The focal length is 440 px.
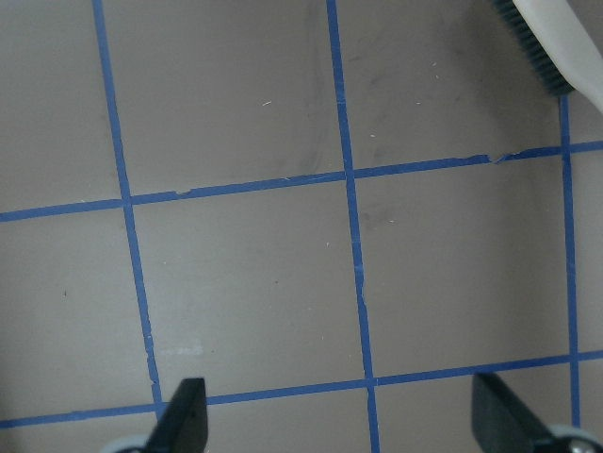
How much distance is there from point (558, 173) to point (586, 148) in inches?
1.56

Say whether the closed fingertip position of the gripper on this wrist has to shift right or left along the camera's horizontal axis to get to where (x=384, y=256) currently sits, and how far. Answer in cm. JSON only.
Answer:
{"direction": "right", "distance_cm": 7.9}

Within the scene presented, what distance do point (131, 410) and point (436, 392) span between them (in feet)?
1.161

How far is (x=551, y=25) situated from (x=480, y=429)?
0.411m

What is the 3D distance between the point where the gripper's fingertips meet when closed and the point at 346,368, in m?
0.358

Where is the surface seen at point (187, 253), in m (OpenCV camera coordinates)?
(-0.127, 0.028, 0.484)

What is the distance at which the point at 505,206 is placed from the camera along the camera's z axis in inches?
18.91

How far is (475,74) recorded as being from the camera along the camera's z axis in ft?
1.521

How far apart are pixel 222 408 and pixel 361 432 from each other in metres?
0.164

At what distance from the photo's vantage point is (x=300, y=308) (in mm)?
492

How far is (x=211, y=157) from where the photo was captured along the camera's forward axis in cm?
47.2

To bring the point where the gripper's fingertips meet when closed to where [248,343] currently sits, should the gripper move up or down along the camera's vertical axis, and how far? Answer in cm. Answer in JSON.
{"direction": "down", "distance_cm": 7.3}

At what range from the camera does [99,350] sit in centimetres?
49.6

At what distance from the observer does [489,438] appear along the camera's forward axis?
132 millimetres

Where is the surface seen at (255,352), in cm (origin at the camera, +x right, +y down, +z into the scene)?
(-5.3, 14.2, 49.8)

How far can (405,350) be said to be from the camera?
499 mm

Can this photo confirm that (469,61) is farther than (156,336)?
No

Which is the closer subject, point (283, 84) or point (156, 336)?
point (283, 84)

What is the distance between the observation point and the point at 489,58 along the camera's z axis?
46.2 cm

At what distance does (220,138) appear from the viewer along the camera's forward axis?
1.540ft

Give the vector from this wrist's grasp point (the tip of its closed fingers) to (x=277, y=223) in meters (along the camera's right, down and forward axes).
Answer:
(-0.040, -0.063, 0.320)

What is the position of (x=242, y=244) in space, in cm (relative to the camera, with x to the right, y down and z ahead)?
(-6.6, 1.9, 48.3)

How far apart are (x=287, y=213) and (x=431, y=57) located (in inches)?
8.84

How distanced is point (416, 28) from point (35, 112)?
41.4 cm
